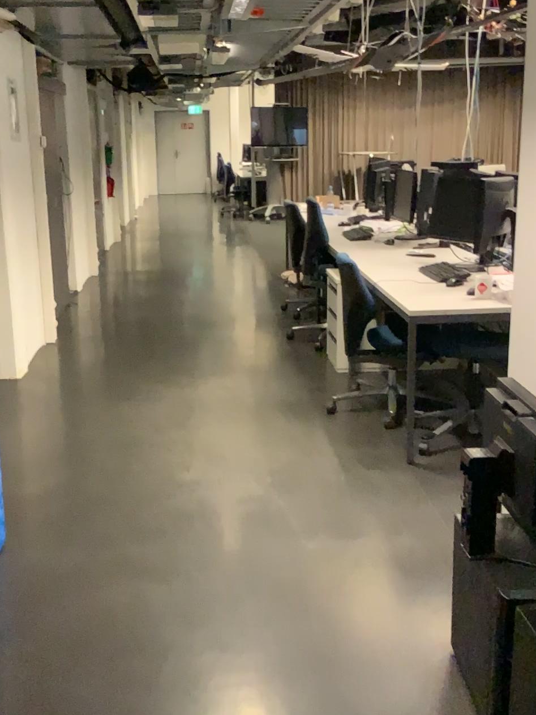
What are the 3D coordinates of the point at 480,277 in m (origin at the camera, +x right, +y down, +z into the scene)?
(1.01, -0.38, 4.37)

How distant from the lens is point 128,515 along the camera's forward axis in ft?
12.2

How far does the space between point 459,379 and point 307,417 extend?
0.84 metres

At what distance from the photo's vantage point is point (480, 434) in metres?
2.51

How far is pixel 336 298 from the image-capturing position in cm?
495

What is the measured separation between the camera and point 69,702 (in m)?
2.49

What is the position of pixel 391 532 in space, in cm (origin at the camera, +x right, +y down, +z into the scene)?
(48, 68, 357)

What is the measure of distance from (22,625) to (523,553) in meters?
1.57

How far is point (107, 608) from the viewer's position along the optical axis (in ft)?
9.79

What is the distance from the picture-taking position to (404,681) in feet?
8.54

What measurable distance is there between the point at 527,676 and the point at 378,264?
301 cm

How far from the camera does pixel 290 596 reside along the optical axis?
3.07 m

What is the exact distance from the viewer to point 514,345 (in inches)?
95.9

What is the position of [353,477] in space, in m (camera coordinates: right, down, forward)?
(0.38, 0.54, 4.13)

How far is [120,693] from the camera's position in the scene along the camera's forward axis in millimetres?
2529
